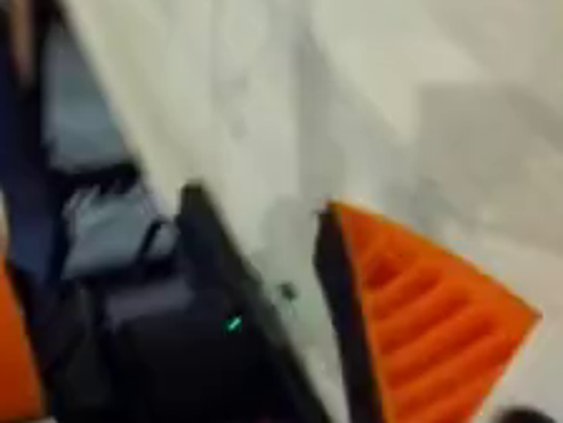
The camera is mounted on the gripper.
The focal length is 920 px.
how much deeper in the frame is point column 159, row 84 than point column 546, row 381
16.8 inches
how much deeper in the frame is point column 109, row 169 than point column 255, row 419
25.7 inches
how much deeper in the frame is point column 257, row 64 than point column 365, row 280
10.7 inches
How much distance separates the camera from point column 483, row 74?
11.1 inches
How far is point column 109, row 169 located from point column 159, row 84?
23.1 inches
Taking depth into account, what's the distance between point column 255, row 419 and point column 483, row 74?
9.7 inches
